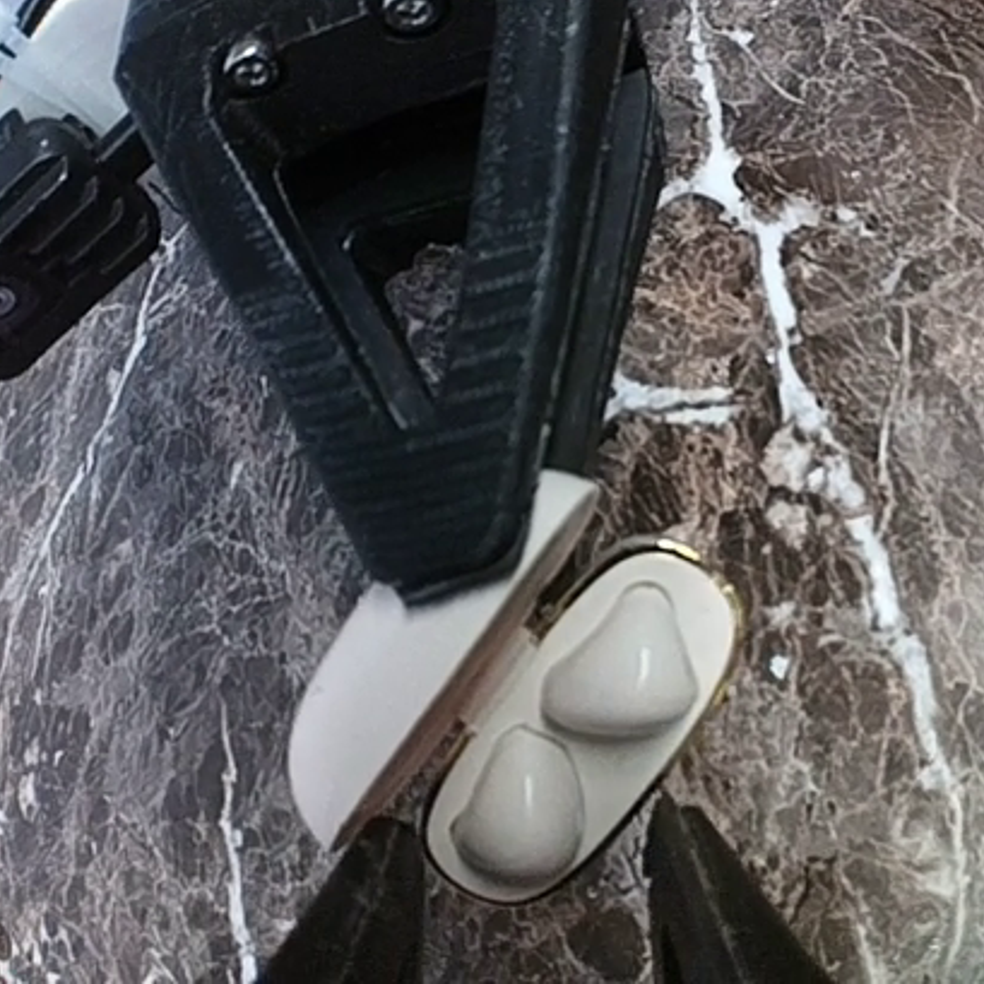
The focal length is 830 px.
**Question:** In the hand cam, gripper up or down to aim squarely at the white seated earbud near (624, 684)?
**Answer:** up

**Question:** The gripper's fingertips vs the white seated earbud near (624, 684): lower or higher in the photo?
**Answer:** lower

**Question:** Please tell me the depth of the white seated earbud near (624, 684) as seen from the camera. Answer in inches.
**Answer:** approximately 3.5 inches

